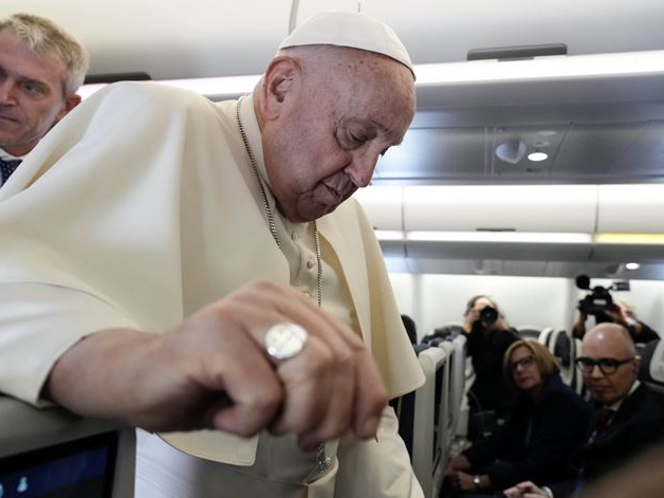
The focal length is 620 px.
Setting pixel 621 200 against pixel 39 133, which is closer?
pixel 39 133

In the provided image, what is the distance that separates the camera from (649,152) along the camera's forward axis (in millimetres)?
4457

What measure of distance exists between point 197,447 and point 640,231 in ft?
26.3

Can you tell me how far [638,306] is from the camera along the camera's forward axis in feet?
44.0

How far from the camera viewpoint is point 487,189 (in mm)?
7995

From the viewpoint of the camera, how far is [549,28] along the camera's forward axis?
265cm

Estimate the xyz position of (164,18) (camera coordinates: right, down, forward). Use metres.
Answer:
(-0.84, -1.15, 3.10)

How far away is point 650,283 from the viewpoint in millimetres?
13285

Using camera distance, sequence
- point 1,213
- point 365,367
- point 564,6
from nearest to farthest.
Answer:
point 365,367 < point 1,213 < point 564,6

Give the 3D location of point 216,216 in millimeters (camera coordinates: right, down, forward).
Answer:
(-211, -60, 1135)

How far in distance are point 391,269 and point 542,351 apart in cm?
662

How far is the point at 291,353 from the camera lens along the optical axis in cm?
42

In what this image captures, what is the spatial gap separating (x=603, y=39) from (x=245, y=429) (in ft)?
9.03

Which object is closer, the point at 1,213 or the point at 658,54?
the point at 1,213

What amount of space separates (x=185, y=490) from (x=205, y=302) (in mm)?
325

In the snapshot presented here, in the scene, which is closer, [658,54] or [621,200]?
[658,54]

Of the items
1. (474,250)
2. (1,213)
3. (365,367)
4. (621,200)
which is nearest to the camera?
(365,367)

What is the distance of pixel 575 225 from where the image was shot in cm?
786

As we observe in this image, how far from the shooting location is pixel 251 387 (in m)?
0.41

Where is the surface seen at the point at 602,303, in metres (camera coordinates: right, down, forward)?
(3.20, 0.65, 7.39)

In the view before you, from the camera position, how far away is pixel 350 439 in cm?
146

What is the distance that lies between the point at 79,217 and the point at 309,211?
65cm

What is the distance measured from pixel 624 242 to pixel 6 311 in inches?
334
